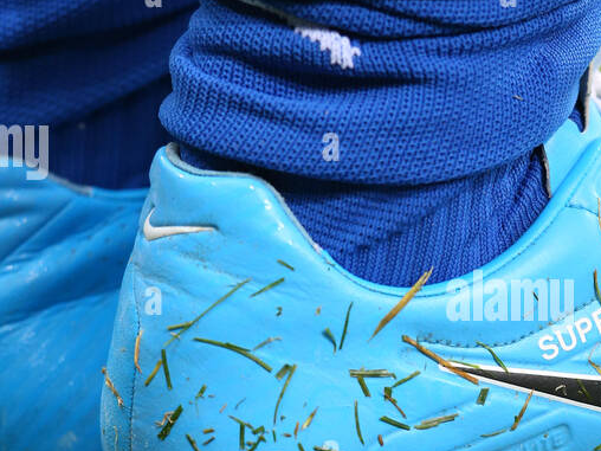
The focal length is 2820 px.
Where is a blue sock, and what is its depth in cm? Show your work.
Location: (387, 69)
Opposite edges: (189, 25), (574, 108)
Apparent size = √((574 - 189)² + (108 - 25)²) = 394 px
Physical size ≈ 8.8 cm
Distance from the camera = focal length · physical size / apparent size = 2820 · 8.8 / 394 = 63.0 cm
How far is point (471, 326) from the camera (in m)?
0.644
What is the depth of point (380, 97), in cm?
62.8
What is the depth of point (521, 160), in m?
0.656
